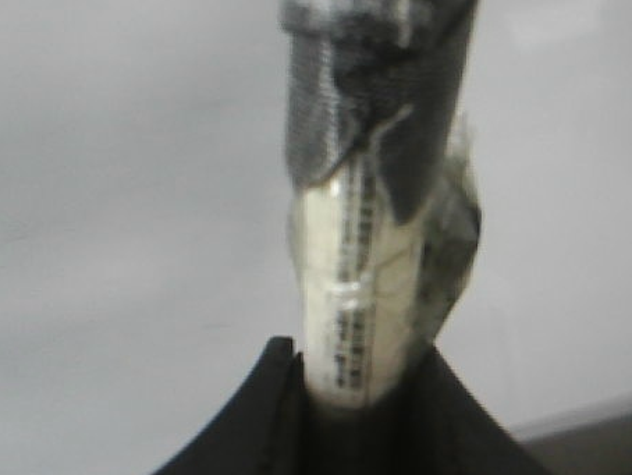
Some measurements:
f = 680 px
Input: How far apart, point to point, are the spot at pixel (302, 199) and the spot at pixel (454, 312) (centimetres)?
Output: 16.5cm
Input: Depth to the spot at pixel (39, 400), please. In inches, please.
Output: 9.0in
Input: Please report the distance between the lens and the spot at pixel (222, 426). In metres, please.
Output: 0.085m
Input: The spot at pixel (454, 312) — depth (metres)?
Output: 0.234m
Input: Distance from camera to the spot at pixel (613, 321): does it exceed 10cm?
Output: yes
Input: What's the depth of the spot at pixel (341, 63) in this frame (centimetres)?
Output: 6.8cm
